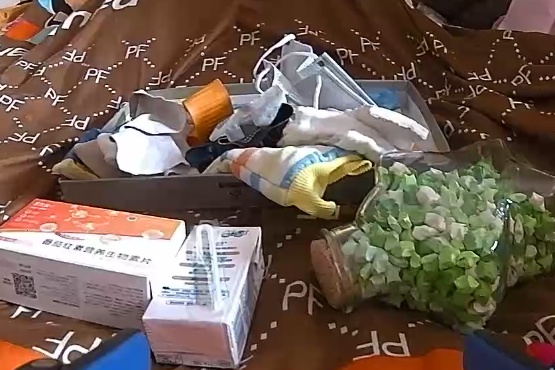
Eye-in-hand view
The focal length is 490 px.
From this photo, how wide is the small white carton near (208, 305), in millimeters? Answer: 65 millimeters
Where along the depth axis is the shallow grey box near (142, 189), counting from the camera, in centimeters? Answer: 40.7 centimeters
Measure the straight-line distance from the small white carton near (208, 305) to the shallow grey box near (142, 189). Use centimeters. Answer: 17.2 centimeters
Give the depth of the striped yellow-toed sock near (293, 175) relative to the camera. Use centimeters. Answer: 35.7 centimeters
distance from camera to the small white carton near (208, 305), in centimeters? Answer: 27.7 centimeters
